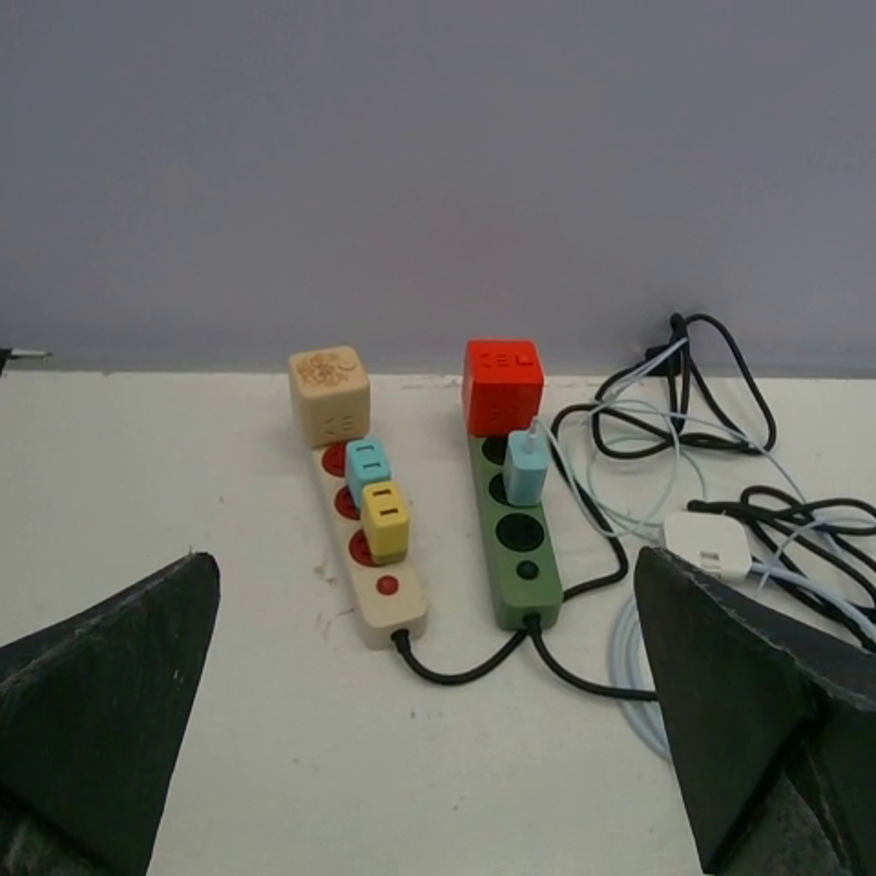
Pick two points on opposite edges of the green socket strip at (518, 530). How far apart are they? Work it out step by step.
Physical span ≈ 4.9 cm
Opposite edges: (483, 537), (546, 526)
Span in pixels = √((546 − 483)² + (537 − 526)²) = 64 px
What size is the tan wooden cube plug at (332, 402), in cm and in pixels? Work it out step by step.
Physical span ≈ 7.3 cm
Opposite edges: (322, 350), (340, 440)
Span in pixels = √((340 − 322)² + (440 − 350)²) = 92 px
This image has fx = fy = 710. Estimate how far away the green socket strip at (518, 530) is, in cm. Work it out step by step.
Depth = focal length × physical span / span in pixels = 710 × 4.9 / 64 = 54.4 cm
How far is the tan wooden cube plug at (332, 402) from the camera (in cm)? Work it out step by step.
Depth = focal length × physical span / span in pixels = 710 × 7.3 / 92 = 56.3 cm
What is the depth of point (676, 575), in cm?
12.6
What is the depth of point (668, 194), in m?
0.63
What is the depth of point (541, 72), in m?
0.54
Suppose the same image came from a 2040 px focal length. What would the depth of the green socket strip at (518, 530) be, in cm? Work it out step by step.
Depth = focal length × physical span / span in pixels = 2040 × 4.9 / 64 = 156.2 cm
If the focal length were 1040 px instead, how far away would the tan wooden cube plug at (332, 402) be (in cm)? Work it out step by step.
Depth = focal length × physical span / span in pixels = 1040 × 7.3 / 92 = 82.5 cm
